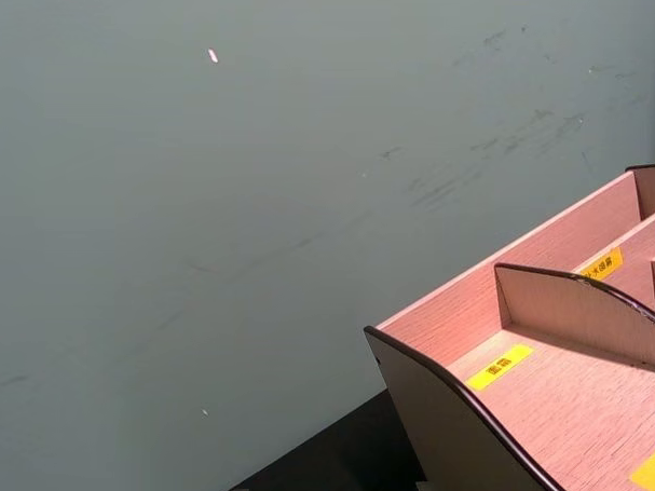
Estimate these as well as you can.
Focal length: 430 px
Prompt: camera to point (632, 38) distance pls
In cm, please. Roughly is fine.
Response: 50 centimeters

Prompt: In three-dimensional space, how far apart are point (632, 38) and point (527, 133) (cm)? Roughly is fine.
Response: 19 centimeters

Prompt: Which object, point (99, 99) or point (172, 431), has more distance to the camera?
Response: Point (172, 431)

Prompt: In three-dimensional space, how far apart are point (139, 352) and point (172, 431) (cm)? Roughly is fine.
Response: 8 centimeters

